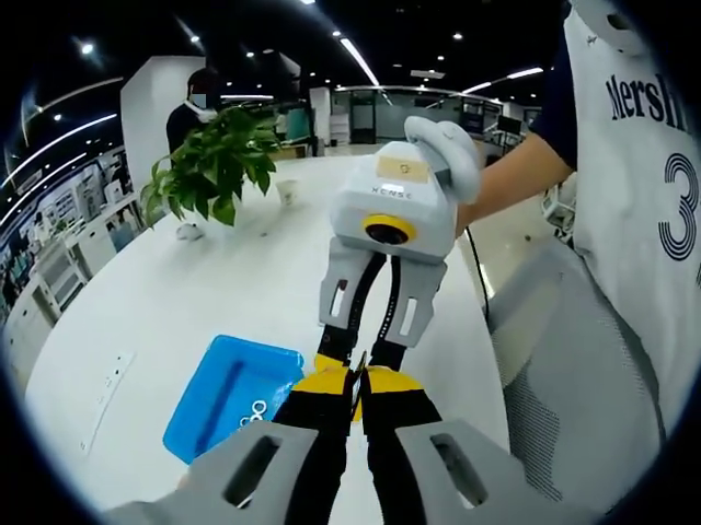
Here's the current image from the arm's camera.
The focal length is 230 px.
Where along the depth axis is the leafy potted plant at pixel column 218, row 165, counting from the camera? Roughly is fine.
0.38 metres

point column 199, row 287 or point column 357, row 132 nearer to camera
point column 199, row 287

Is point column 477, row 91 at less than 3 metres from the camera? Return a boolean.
false

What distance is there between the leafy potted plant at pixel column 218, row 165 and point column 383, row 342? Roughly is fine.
0.45 metres

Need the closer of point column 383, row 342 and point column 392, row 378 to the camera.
point column 392, row 378

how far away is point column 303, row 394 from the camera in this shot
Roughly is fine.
0.08 metres

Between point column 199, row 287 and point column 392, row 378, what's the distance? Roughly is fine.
0.45 metres

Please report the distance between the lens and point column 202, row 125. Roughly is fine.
0.95 metres

